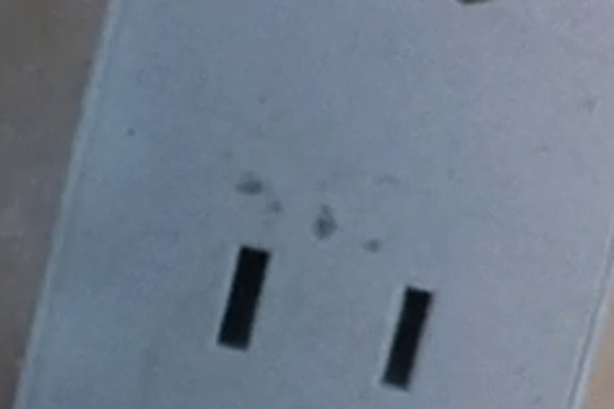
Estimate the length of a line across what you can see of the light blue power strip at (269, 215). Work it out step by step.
Actual size ≈ 4.2 cm
Endpoints: (74, 169), (606, 295)
Apparent size = √((606 − 74)² + (295 − 169)²) = 547 px
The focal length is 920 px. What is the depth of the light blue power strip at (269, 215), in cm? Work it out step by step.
Depth = focal length × actual size ÷ apparent size = 920 × 4.2 ÷ 547 = 7.1 cm
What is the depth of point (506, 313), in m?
0.07
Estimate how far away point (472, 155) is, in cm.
6.6
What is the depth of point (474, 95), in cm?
6.5
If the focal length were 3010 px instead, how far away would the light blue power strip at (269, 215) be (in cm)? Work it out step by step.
Depth = focal length × actual size ÷ apparent size = 3010 × 4.2 ÷ 547 = 23.1 cm
